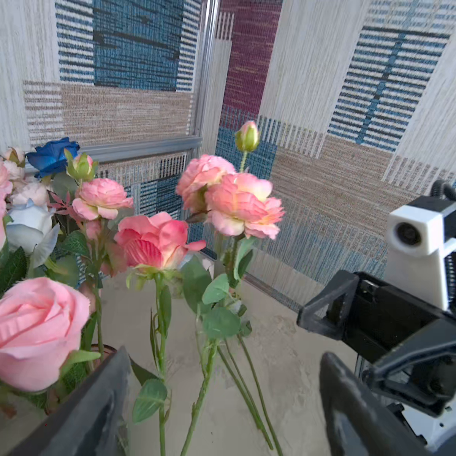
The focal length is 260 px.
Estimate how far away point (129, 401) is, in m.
0.327
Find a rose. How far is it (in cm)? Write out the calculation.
Pixel: (16, 338)
Opposite edges: (3, 295), (46, 387)
Size in pixels = √((46 - 3)² + (387 - 295)²) = 102 px
Actual size ≈ 5.3 cm
Distance = focal length × actual size / size in pixels = 260 × 5.3 / 102 = 13.5 cm
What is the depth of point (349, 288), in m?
0.248
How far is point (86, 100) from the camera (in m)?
0.559
